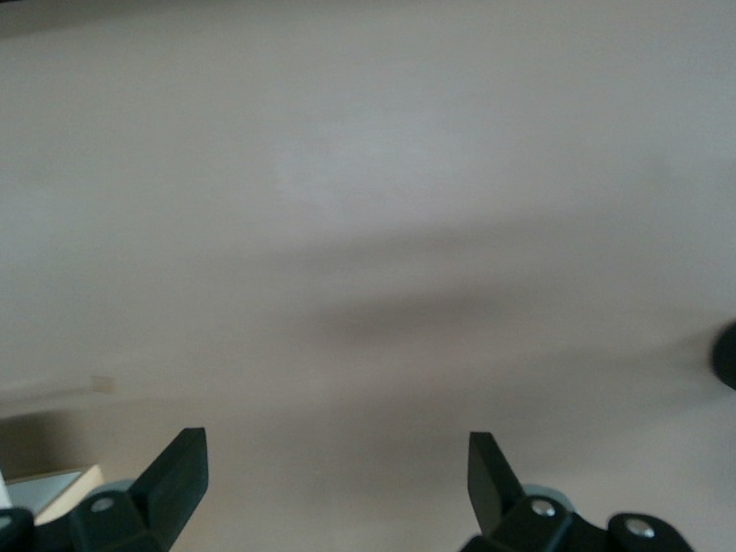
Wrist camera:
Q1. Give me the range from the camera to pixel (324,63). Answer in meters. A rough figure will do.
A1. 0.50 m

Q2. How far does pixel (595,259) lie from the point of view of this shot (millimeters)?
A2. 534 mm

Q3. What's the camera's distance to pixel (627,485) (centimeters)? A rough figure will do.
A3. 59 cm

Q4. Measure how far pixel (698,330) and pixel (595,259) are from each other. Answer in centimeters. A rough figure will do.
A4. 16 cm

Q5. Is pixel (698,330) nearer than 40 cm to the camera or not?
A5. nope

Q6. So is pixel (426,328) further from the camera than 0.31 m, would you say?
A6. yep

